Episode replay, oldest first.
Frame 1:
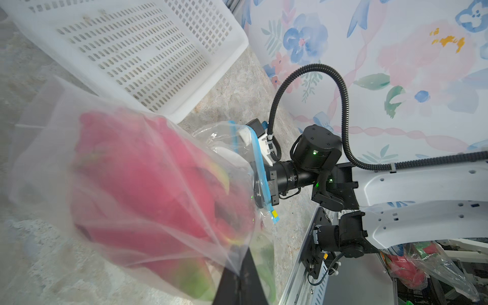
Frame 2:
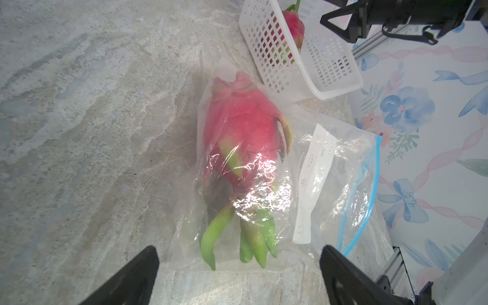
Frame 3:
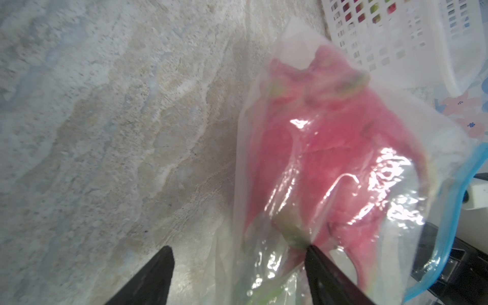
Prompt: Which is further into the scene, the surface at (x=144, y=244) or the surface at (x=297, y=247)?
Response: The surface at (x=144, y=244).

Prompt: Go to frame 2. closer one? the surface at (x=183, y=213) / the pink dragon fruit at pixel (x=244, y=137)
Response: The pink dragon fruit at pixel (x=244, y=137).

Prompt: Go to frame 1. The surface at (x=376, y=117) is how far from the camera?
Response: Around 21.7 in.

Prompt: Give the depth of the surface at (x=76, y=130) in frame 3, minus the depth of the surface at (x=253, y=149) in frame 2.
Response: -2.7 in.

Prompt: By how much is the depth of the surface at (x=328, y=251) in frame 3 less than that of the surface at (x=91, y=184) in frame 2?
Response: 2.9 in.

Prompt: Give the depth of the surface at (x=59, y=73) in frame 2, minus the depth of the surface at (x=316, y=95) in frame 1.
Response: -18.0 in.

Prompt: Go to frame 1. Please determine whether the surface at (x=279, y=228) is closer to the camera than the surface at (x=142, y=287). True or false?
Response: False.

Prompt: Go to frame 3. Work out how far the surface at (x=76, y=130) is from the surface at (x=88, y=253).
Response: Around 2.7 in.

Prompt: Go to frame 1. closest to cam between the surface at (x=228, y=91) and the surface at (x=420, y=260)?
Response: The surface at (x=228, y=91).

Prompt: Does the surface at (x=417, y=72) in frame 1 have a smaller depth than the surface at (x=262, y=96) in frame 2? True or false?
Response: False.

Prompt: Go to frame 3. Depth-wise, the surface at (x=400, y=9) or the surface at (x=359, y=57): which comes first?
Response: The surface at (x=400, y=9).

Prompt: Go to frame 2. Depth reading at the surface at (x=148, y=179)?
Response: Around 7.6 in.

